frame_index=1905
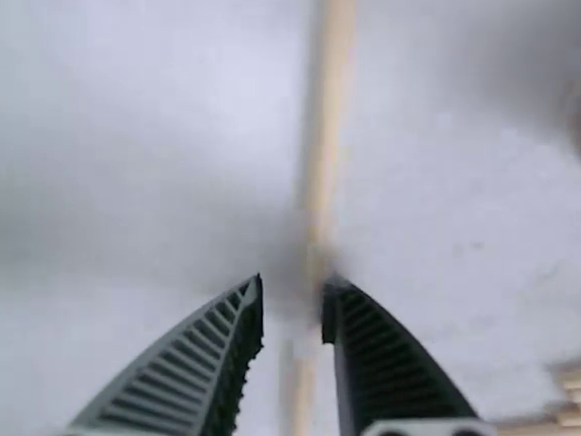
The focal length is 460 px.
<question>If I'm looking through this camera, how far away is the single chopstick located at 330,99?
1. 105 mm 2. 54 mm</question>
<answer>1</answer>
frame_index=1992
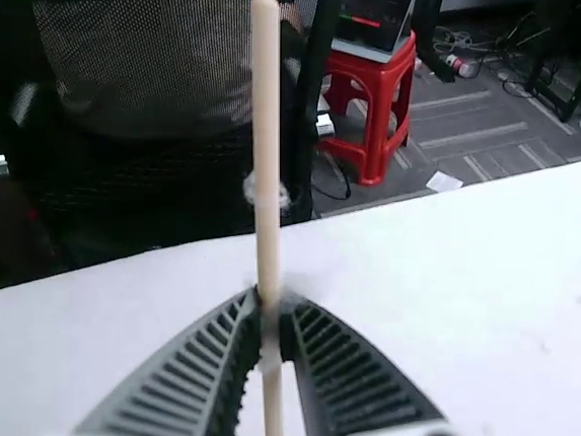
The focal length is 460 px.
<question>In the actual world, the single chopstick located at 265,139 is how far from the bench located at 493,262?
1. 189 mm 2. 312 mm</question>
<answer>2</answer>
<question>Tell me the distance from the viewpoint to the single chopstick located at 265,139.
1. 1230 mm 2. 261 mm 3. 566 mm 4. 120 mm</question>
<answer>4</answer>
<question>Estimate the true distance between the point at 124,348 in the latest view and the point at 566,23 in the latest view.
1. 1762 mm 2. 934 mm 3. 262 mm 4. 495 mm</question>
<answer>1</answer>
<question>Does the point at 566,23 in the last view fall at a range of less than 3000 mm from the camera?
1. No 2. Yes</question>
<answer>2</answer>
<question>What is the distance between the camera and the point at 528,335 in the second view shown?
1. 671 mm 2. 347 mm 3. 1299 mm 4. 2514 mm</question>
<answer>2</answer>
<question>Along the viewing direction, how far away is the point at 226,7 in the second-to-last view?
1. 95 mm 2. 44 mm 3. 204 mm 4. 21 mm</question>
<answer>1</answer>
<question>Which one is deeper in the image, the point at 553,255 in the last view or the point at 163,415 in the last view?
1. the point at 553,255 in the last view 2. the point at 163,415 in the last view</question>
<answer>1</answer>
